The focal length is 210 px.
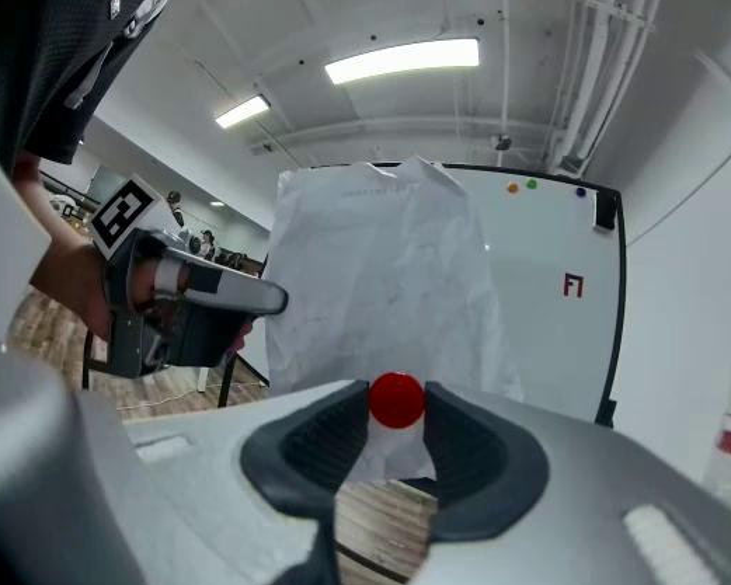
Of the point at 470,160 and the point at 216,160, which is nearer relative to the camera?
the point at 470,160

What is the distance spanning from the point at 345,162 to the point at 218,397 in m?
3.98

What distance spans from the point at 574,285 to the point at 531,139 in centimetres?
247.5

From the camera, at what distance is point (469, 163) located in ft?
8.19

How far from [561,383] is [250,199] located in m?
5.62

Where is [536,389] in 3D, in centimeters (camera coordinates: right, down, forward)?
(37.4, 22.8, 36.4)

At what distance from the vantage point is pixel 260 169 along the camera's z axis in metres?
4.24

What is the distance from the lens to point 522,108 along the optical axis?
1372 millimetres

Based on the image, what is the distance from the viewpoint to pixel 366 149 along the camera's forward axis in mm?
3067

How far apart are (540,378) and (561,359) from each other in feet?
0.21

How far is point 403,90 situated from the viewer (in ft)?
5.99

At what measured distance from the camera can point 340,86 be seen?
202.7 cm

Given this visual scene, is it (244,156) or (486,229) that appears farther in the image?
(244,156)

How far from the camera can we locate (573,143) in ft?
3.05

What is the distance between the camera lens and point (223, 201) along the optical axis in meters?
3.98

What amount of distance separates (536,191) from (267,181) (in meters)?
5.46

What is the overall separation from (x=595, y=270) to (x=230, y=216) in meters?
6.26

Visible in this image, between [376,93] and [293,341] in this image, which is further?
[376,93]

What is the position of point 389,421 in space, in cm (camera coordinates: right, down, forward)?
(1.1, 7.1, 10.8)

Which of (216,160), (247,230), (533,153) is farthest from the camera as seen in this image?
(247,230)

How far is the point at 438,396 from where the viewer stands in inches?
3.53

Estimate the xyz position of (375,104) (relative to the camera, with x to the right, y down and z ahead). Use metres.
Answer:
(0.046, -2.423, 2.167)

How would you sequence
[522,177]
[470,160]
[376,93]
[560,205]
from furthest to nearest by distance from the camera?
[470,160] > [376,93] > [522,177] > [560,205]
